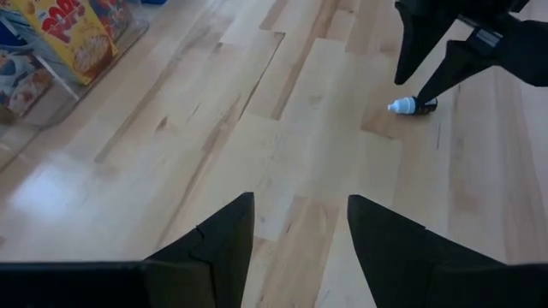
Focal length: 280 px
Relative to the jaws, the side-to-side position of the bottle at <412, 104> is 13.1 centimeters to the right.
The range from the camera to the bottle at <412, 104> is 28.9 centimeters.
